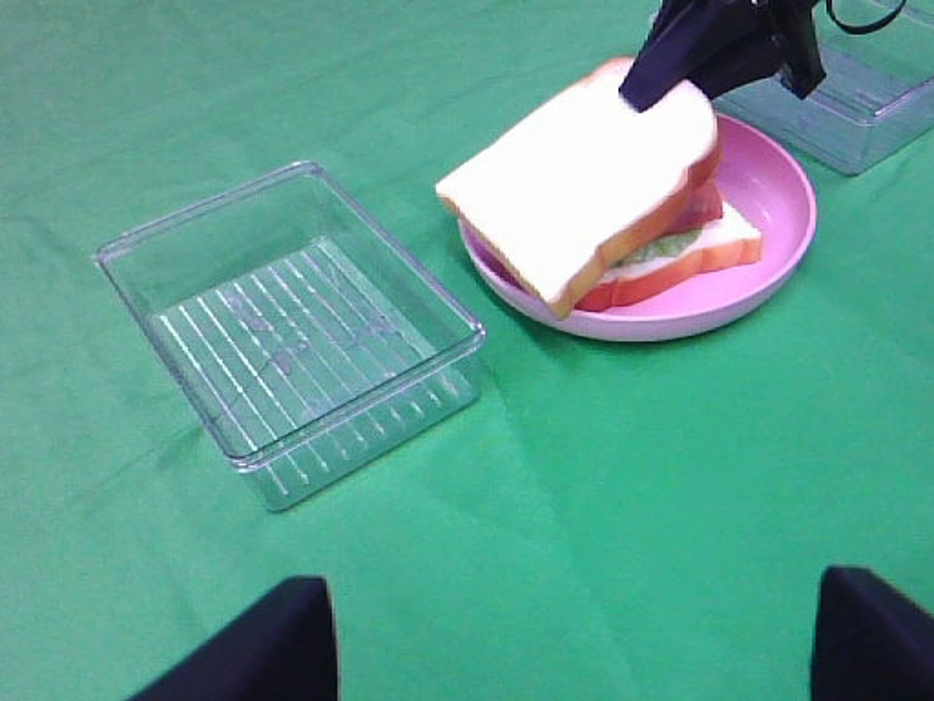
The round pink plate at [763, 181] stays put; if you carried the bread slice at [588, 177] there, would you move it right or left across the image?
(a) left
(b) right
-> (b) right
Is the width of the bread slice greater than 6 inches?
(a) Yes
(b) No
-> (b) No
